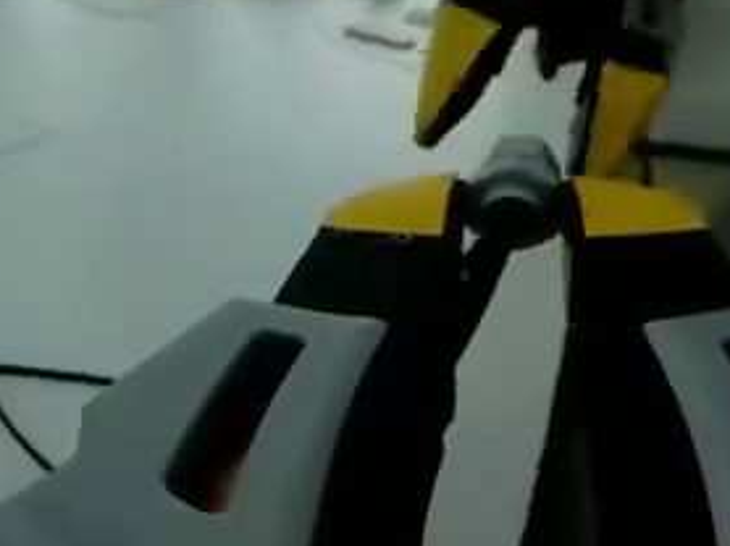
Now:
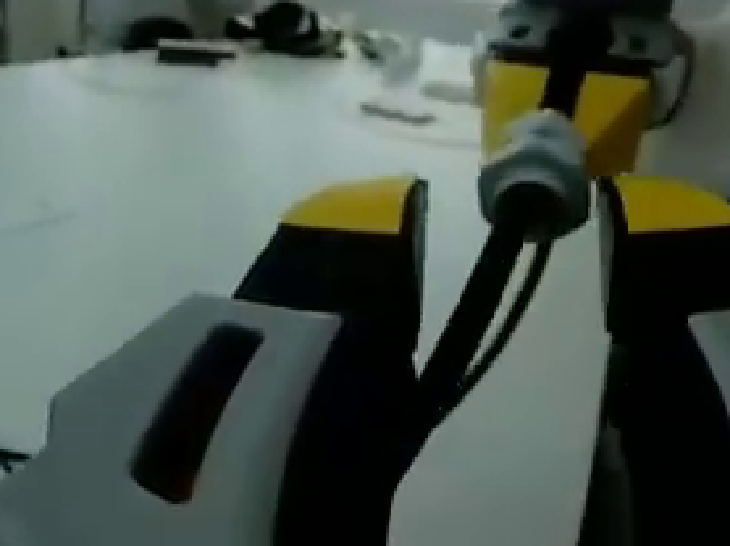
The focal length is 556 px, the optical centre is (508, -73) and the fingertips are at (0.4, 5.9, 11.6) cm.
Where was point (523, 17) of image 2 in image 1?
out of view
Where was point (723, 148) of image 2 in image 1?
[697, 75]
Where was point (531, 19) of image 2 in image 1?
out of view
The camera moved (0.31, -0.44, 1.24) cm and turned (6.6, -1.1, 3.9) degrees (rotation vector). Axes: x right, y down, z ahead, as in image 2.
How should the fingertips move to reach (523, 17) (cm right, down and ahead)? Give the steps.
In image 1: out of view, so can't triangulate
Depth ≈ 23.6 cm
Right of the camera = (x - centre x) * depth / focal length = (523 - 508) * 23.6 / 556 = 0.6 cm
Down from the camera = (y - centre y) * depth / focal length = (17 - (-73)) * 23.6 / 556 = 3.8 cm
Offset = (right, down, depth) - fingertips = (0.6, 3.8, 23.6) - (0.4, 5.9, 11.6) = (0.2, -2.1, 12.0) cm
Between the fingers? no
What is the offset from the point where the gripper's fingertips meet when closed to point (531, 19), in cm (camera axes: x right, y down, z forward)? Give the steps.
In image 1: out of view, so can't triangulate
Depth ≈ 23.4 cm
Right of the camera = (x - centre x) * depth / focal length = (531 - 508) * 23.4 / 556 = 1.0 cm
Down from the camera = (y - centre y) * depth / focal length = (19 - (-73)) * 23.4 / 556 = 3.9 cm
Offset = (right, down, depth) - fingertips = (1.0, 3.9, 23.4) - (0.4, 5.9, 11.6) = (0.6, -2.0, 11.8) cm
Between the fingers? no
